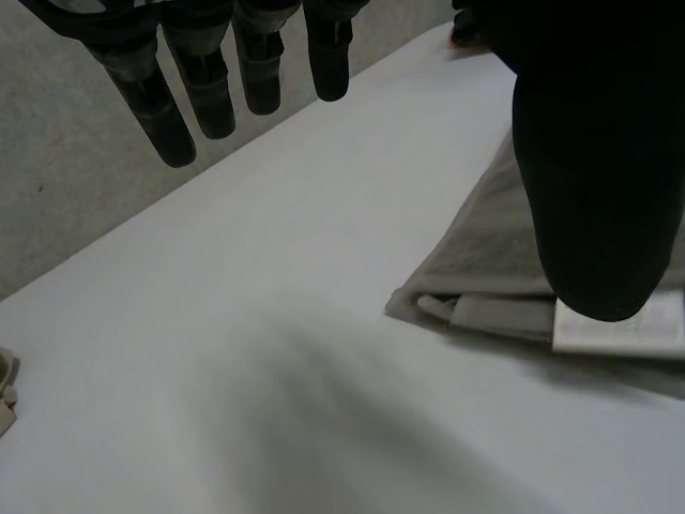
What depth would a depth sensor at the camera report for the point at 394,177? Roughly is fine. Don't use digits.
Forty-two centimetres

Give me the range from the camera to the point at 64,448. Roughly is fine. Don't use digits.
Twenty-eight centimetres

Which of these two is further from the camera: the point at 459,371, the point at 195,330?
The point at 195,330

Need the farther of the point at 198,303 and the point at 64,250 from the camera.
The point at 64,250

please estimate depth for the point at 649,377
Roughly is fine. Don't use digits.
Eighteen centimetres

